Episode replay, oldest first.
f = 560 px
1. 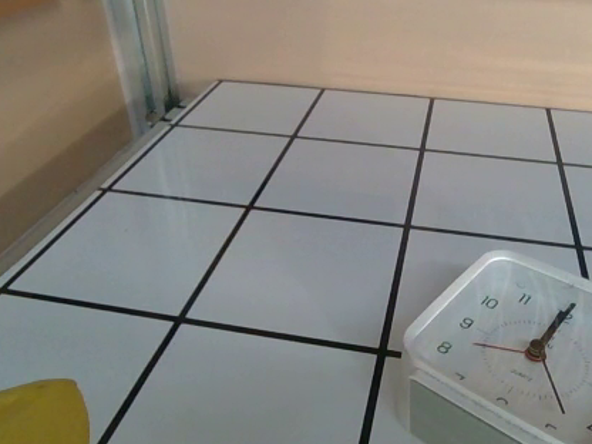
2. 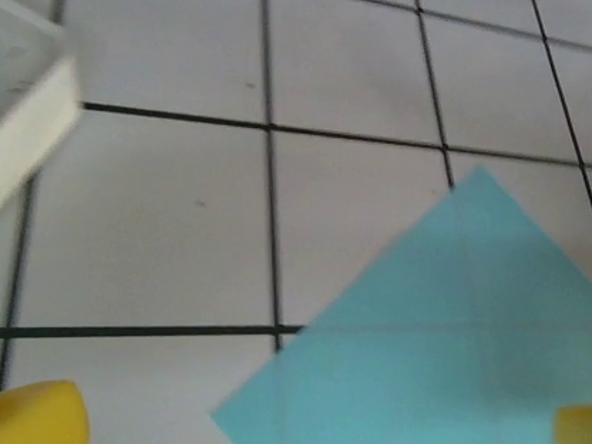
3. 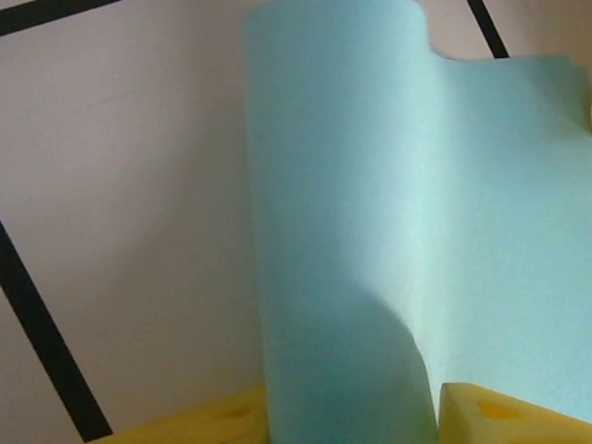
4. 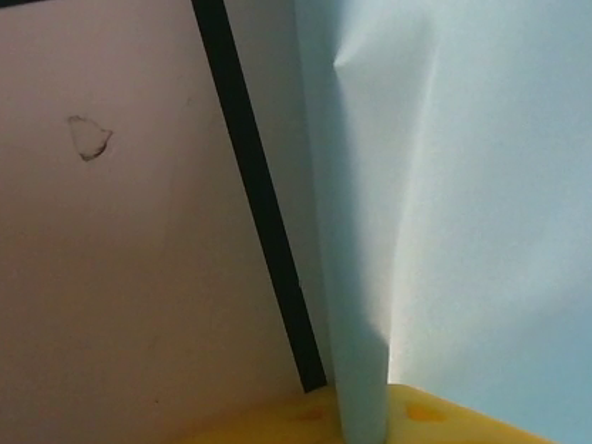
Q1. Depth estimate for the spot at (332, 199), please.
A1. From the viewpoint of this photo, the spot at (332, 199) is 0.083 metres away.

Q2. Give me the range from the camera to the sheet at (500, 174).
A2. The range from the camera to the sheet at (500, 174) is 0.096 metres.

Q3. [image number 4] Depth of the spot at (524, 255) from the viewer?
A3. The spot at (524, 255) sits 0.102 metres from the camera.

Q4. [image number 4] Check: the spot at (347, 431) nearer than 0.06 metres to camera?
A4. No

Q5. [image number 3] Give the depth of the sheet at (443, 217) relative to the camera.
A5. The photo places the sheet at (443, 217) at a depth of 0.107 metres.

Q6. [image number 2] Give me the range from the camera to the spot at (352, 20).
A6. The camera is separated from the spot at (352, 20) by 0.325 metres.

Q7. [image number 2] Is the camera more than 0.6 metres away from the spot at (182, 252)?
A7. No

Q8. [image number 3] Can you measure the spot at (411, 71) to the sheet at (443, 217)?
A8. The real-world distance between the spot at (411, 71) and the sheet at (443, 217) is approximately 0.034 metres.

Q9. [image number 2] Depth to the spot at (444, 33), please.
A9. The camera depth at the spot at (444, 33) is 0.344 metres.

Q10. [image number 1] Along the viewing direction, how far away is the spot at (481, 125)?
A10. As far as I can tell, the spot at (481, 125) is 0.444 metres from the camera.

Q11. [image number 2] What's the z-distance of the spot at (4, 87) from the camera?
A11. Measured from the camera, the spot at (4, 87) is 0.213 metres away.

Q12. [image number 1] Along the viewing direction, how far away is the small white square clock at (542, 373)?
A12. The small white square clock at (542, 373) appears at a camera distance of 0.198 metres.

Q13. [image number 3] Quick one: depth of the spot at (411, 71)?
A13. The range from the camera to the spot at (411, 71) is 0.083 metres.

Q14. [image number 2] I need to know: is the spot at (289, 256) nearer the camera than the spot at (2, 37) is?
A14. No

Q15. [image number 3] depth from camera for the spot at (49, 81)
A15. As far as I can tell, the spot at (49, 81) is 0.091 metres from the camera.

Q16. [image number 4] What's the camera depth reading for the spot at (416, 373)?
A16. The photo places the spot at (416, 373) at a depth of 0.097 metres.

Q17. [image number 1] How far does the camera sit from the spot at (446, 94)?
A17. The spot at (446, 94) is at a depth of 0.487 metres.

